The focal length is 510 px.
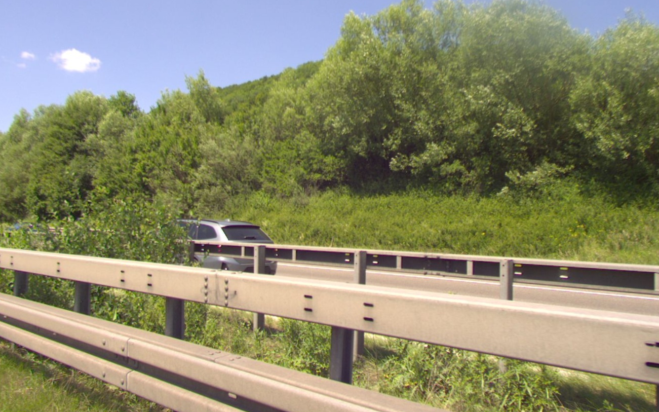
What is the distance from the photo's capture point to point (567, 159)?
2534 centimetres

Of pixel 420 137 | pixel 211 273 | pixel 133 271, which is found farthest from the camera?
pixel 420 137

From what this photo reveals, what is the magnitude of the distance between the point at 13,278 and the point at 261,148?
103 feet

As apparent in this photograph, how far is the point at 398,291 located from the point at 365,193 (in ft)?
65.9

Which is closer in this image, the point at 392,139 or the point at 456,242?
the point at 456,242

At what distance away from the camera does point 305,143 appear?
33.4 m

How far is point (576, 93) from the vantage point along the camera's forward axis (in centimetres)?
2273

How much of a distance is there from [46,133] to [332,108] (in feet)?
147

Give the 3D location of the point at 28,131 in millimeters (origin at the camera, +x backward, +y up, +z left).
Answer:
(-59704, 8916, 37133)

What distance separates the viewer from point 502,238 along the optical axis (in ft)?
74.4

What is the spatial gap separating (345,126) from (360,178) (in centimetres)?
441

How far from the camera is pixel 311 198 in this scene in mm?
32784

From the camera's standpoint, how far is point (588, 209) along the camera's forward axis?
22.4 m

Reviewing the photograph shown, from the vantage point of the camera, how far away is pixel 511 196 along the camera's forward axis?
24.4 m

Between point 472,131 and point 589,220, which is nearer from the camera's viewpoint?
point 589,220

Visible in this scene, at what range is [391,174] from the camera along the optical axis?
104 ft

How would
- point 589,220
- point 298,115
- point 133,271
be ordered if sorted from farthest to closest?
point 298,115, point 589,220, point 133,271

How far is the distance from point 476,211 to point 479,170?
1985mm

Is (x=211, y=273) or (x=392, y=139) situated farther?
(x=392, y=139)

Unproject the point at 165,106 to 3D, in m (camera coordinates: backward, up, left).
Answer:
(-48.45, 9.50, 16.12)

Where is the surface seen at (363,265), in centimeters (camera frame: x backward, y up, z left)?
(-473, -54, -31)

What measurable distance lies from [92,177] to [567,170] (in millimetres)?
43027

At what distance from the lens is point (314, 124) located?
114 ft
